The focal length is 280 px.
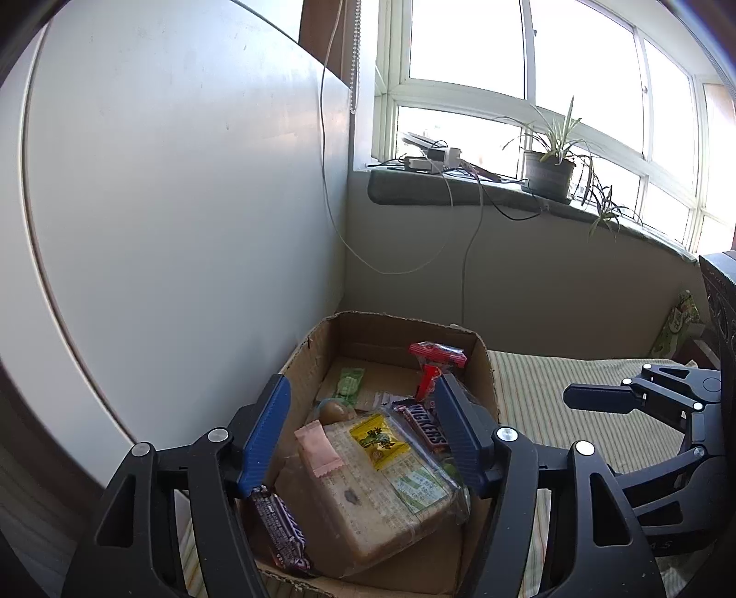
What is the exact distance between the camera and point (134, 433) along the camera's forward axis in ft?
0.39

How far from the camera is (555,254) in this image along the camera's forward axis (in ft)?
1.87

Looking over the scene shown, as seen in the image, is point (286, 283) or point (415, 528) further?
point (286, 283)

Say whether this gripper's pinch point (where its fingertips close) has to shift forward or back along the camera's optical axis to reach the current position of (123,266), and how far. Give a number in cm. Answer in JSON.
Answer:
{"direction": "back", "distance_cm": 1.8}

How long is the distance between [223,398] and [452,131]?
1390mm

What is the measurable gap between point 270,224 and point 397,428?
0.788 ft

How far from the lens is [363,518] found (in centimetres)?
13.9

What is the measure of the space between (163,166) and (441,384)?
193 millimetres

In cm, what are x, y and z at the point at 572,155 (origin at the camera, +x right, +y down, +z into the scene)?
(52.7, -37.6, 48.7)

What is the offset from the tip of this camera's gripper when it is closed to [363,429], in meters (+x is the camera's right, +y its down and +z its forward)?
(0.001, 0.058, 0.066)

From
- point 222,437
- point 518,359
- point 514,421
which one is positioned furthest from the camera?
point 518,359

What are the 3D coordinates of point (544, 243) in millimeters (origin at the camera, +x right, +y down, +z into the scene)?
(438, -150, 566)

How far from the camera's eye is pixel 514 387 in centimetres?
28.9

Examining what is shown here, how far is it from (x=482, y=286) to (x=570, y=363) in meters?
0.35

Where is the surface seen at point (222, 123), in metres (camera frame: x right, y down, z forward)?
(-0.109, -0.142, 0.168)

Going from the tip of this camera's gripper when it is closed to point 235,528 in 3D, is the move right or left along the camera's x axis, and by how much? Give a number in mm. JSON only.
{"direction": "left", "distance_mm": 26}

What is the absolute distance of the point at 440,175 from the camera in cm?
57.6

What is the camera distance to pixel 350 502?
0.15 m

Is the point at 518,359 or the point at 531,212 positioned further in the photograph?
the point at 531,212

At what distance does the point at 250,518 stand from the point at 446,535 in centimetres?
14.1

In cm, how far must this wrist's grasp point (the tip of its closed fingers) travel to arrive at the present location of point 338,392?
15.2

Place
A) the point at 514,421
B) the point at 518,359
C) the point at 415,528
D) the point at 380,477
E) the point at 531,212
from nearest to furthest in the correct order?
the point at 415,528 < the point at 380,477 < the point at 514,421 < the point at 518,359 < the point at 531,212

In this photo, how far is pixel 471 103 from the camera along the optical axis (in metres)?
1.00

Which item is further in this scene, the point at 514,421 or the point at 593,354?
the point at 593,354

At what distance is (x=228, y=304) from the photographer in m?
0.23

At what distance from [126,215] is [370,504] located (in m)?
0.22

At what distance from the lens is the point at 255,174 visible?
0.24 meters
